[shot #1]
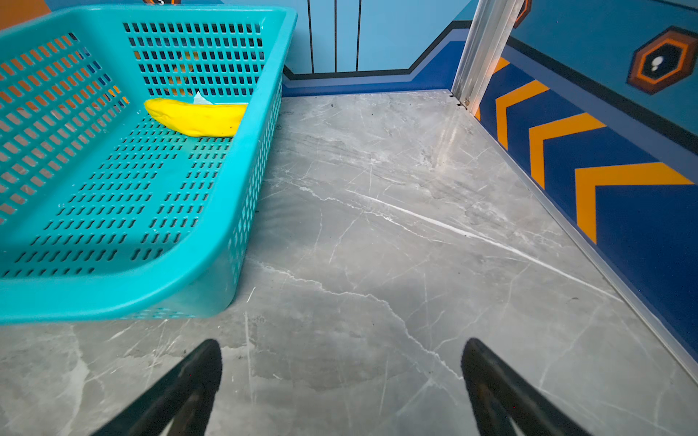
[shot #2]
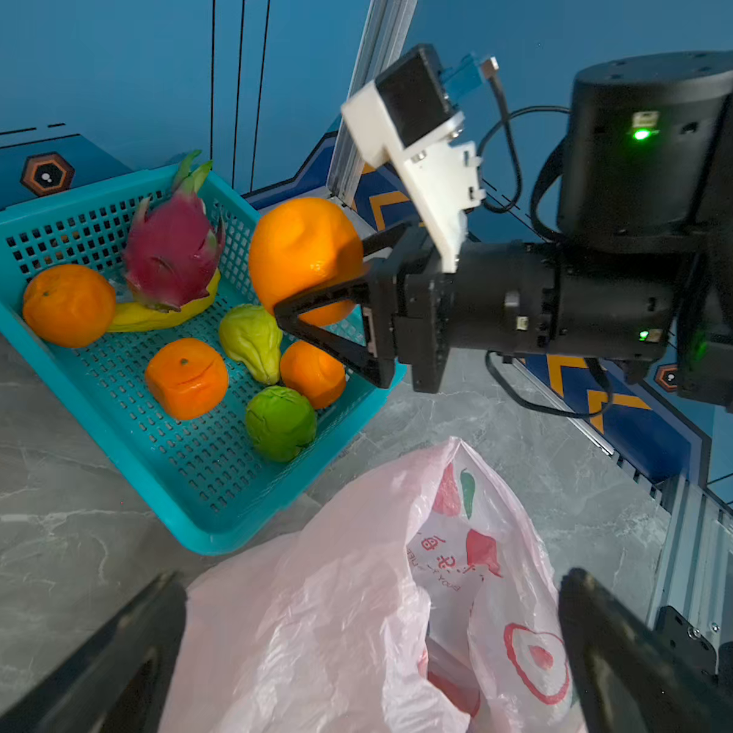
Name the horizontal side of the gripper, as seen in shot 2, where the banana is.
Left
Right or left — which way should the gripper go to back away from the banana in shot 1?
Right
